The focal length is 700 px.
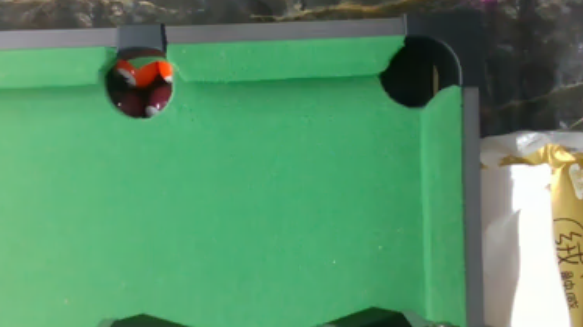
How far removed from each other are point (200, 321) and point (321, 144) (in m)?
0.11

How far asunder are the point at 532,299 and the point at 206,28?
221mm

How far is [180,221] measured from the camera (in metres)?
0.37

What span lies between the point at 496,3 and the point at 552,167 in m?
0.11

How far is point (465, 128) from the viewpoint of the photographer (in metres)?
0.35

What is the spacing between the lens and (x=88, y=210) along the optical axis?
1.195 feet

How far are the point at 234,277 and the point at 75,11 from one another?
184mm

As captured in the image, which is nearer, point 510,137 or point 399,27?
point 399,27

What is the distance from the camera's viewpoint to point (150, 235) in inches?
14.41

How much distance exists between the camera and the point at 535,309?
0.38 m

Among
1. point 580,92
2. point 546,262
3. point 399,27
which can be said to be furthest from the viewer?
point 580,92

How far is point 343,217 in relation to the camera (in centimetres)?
36.8

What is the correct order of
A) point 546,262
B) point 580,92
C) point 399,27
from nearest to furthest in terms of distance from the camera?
point 399,27 < point 546,262 < point 580,92

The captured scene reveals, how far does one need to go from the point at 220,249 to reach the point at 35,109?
120 millimetres

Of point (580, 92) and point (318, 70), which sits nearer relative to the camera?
point (318, 70)

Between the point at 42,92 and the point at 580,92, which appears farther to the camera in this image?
the point at 580,92

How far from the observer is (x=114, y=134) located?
36.3 cm

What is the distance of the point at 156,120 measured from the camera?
36.3cm

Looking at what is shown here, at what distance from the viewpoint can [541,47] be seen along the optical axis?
1.385 ft

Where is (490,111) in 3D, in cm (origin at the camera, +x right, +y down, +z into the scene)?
(11.8, -3.1, 42.2)

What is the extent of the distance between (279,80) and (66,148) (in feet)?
0.38

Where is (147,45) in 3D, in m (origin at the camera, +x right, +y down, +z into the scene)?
(-0.071, -0.058, 0.344)

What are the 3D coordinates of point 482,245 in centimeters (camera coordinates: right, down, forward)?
(10.4, 4.4, 39.0)
